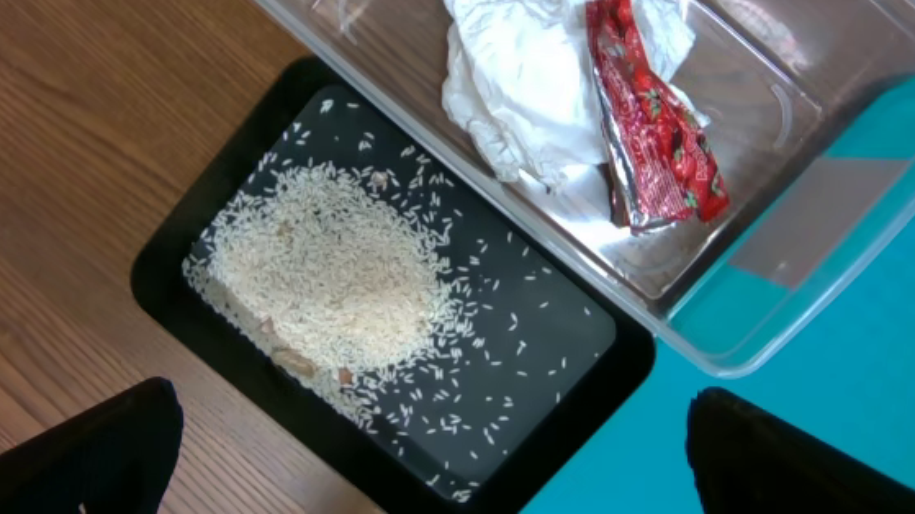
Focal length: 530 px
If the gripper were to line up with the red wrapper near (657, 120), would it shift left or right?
right
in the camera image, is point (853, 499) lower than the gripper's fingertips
yes
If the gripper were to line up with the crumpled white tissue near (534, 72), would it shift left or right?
right
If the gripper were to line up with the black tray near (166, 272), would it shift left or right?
left
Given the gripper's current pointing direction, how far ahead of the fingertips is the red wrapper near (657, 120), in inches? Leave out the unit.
8.2
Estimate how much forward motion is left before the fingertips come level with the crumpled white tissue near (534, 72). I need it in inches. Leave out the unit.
9.3
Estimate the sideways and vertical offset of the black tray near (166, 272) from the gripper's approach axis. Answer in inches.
left by 6.9 and down by 4.3
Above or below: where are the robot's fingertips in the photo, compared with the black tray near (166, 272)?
below
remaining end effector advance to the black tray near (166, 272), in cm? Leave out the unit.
22.2
